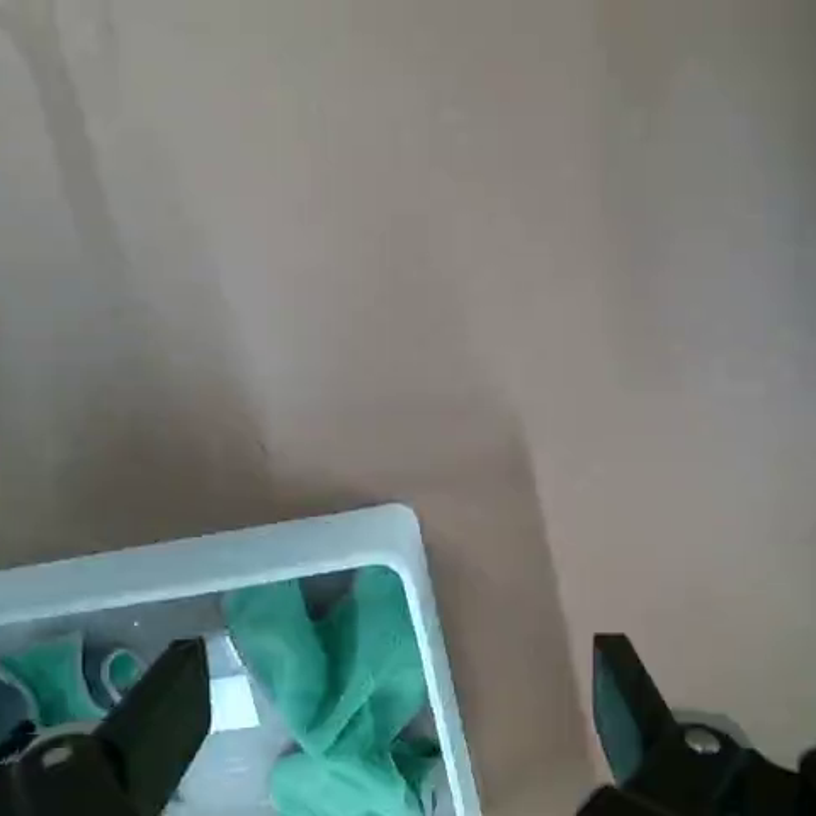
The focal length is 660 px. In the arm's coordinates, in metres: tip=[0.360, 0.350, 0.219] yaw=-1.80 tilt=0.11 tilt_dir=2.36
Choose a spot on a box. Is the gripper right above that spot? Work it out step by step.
Box: pixel (153, 578)
Spot straight below the gripper: (450, 427)
Gap right in the image ~ -0.139 m
Gap up in the image ~ -0.056 m
Image right, in the arm's axes = (cos(yaw), sin(yaw)) = (cos(-1.80), sin(-1.80)) = (-0.227, -0.974)
Image up, in the arm's axes = (-sin(yaw), cos(yaw)) = (0.974, -0.227)
Move = gap right * image right + gap up * image up = -0.139 * (-0.227, -0.974) + (-0.056) * (0.974, -0.227) = (-0.023, 0.148) m
New position = tip + move = (0.360, 0.350) + (-0.023, 0.148) = (0.337, 0.498) m
Length of the move = sqrt((-0.023)**2 + 0.148**2) = 0.150 m
Lined up (within 0.02 m)? 0.150 >= 0.02, so no
